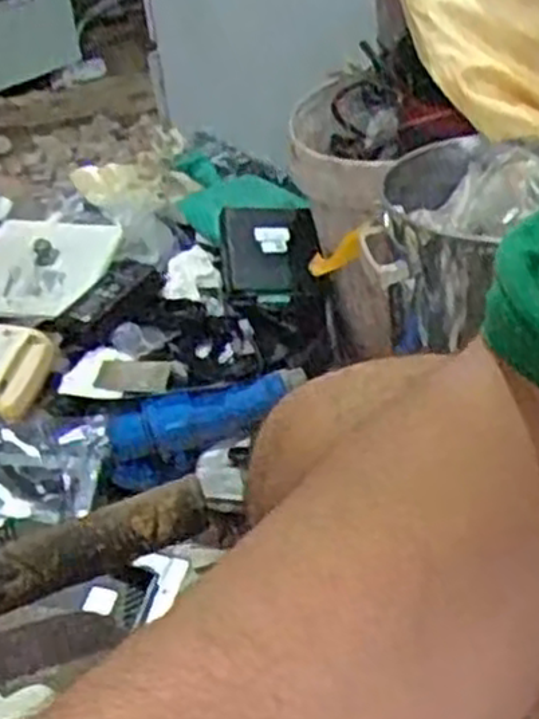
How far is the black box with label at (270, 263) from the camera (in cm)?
125.1
